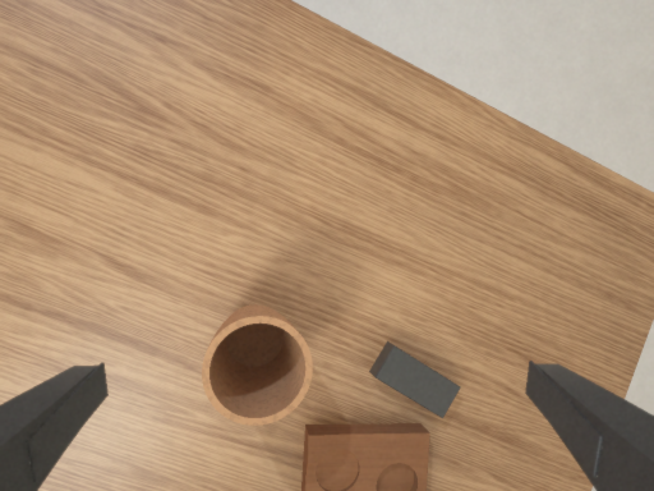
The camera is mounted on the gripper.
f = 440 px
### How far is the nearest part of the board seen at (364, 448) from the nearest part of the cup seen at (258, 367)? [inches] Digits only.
2

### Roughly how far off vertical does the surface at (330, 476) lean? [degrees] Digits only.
90

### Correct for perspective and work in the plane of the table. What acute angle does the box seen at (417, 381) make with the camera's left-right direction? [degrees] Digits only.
33

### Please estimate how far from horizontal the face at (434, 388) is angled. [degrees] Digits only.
0

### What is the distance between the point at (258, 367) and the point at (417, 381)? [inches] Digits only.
5

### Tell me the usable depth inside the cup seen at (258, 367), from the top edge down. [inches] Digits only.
3

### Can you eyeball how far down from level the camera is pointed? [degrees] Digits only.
79

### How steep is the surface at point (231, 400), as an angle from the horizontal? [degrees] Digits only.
88

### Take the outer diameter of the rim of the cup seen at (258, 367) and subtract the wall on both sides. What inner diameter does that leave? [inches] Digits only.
2

